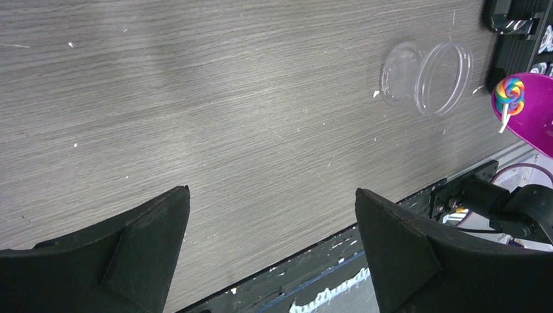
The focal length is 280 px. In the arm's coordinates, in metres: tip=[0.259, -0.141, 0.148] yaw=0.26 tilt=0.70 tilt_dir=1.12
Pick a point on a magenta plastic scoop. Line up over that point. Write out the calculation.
Magenta plastic scoop: at (531, 124)
Going straight down, the gripper lands at: (201, 131)
Error right in the picture ≈ 0.305 m
Error up in the picture ≈ 0.002 m
Picture right, in the arm's axes = (cos(yaw), sin(yaw)) = (cos(0.26), sin(0.26)) = (0.966, 0.257)
Picture up, in the arm's axes = (-sin(yaw), cos(yaw)) = (-0.257, 0.966)
Move = error right × picture right + error up × picture up = 0.305 × (0.966, 0.257) + 0.002 × (-0.257, 0.966) = (0.294, 0.080) m
Goal = tip + move = (0.259, -0.141) + (0.294, 0.080) = (0.553, -0.061) m
Length of the move = √(0.294² + 0.080²) = 0.305 m
Lined up to begin with (within 0.02 m)? 0.305 ≥ 0.02, so no
